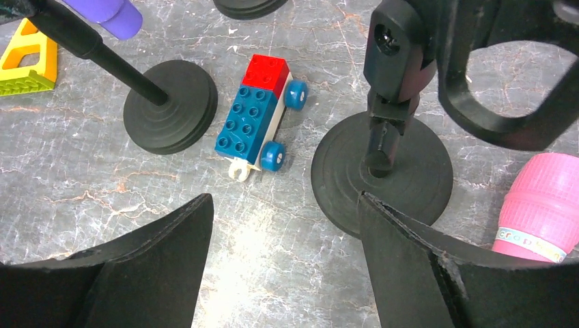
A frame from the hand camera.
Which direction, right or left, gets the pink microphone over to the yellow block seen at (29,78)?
left
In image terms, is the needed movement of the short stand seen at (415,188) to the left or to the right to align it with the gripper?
left
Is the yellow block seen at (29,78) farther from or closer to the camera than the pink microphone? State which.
farther
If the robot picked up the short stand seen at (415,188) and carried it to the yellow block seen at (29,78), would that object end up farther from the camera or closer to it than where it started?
farther
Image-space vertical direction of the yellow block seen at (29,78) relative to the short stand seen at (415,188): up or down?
up
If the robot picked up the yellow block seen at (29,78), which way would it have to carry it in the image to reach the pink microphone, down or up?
down
